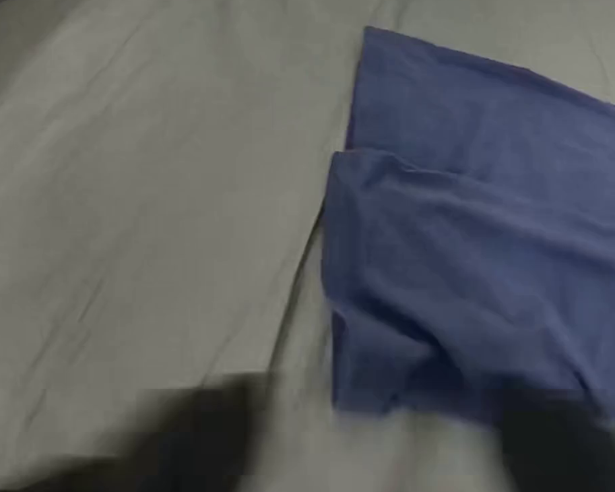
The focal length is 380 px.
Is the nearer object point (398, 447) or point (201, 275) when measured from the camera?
point (398, 447)

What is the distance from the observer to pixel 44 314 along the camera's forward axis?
7.61 inches

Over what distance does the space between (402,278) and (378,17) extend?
0.982ft

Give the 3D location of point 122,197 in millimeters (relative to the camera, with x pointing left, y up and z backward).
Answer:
(121, 29, -233)

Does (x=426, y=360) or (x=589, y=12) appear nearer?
(x=426, y=360)

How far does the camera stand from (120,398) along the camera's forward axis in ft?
0.58

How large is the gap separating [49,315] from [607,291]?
0.37 metres

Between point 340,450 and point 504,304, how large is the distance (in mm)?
126

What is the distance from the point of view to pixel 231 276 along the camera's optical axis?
0.21 m

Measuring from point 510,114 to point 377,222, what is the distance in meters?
0.18

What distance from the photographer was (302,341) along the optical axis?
0.650ft

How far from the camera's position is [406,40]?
332mm

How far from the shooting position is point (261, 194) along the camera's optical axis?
239 millimetres

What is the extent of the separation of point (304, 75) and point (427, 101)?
106mm

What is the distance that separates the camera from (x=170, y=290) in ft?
0.68

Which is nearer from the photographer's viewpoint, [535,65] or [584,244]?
[584,244]

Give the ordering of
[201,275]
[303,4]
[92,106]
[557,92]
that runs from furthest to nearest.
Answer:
1. [303,4]
2. [557,92]
3. [92,106]
4. [201,275]

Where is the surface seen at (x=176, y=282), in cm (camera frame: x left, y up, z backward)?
(7.4, -2.1, -20.9)

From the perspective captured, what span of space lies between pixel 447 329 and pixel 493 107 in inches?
8.59

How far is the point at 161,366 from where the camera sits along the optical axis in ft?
0.61

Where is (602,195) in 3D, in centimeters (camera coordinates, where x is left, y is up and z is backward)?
(-25.3, 4.1, -26.2)

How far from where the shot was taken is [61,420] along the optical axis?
0.17m

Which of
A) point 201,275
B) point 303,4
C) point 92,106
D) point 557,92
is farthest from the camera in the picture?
point 303,4
